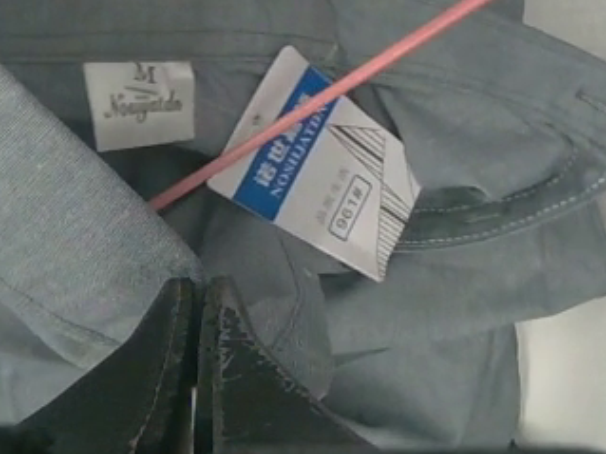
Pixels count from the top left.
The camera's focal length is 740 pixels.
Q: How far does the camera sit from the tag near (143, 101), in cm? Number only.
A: 22.0
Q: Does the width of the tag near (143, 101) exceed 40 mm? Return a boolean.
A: False
